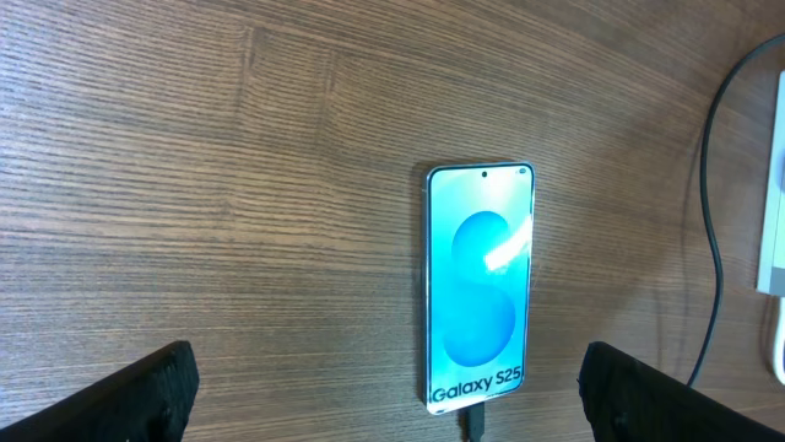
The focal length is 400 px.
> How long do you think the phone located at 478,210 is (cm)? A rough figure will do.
Probably 14 cm.
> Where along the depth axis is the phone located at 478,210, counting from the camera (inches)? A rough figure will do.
Looks like 9 in.
